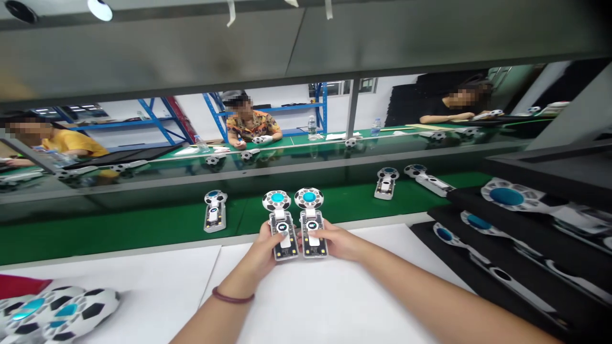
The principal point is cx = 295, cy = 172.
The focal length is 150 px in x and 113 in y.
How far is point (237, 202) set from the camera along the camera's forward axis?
0.502m

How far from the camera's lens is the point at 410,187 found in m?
0.536

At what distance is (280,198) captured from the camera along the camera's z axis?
329 mm

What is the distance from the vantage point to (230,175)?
27.20 inches

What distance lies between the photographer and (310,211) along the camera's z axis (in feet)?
1.056

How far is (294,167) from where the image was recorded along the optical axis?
814mm

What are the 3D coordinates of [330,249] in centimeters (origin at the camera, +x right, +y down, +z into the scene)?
(6.8, 20.0, 29.4)

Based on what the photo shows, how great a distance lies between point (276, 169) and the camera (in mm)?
788

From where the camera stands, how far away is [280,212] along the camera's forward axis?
1.057ft

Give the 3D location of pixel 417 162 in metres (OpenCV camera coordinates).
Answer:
(0.757, -0.089, 0.940)

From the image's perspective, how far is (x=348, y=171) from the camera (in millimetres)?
1151
